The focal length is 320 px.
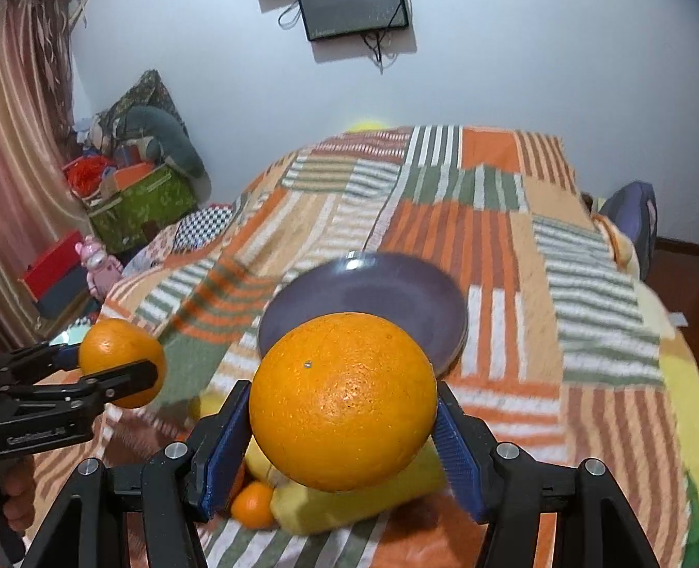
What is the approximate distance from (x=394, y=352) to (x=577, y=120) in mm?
1489

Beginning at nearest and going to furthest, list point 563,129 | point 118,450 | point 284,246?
point 118,450, point 284,246, point 563,129

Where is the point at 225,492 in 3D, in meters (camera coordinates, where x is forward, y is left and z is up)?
(0.067, 0.033, -0.055)

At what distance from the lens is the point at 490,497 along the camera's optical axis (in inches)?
2.21

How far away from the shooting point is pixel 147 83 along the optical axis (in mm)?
1134

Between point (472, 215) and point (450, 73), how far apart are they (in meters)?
0.986

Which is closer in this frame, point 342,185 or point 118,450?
point 118,450

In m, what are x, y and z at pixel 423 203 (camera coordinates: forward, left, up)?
(0.450, -0.108, 0.118)

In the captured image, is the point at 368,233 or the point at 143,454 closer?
the point at 143,454

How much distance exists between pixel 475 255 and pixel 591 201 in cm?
57.1

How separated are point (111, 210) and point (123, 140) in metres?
0.394

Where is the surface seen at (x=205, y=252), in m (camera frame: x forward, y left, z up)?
(0.553, 0.268, 0.061)

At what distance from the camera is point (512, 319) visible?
26.6 centimetres

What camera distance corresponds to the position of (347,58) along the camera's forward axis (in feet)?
3.504

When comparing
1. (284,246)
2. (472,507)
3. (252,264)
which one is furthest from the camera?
(284,246)

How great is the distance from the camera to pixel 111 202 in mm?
1167

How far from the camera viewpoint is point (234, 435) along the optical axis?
83mm

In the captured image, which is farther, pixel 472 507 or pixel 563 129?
pixel 563 129

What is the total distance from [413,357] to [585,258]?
361 mm

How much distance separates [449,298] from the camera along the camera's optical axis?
0.286 metres

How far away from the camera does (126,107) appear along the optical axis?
114.8cm

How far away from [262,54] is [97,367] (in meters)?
1.440

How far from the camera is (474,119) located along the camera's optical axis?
112.4 cm
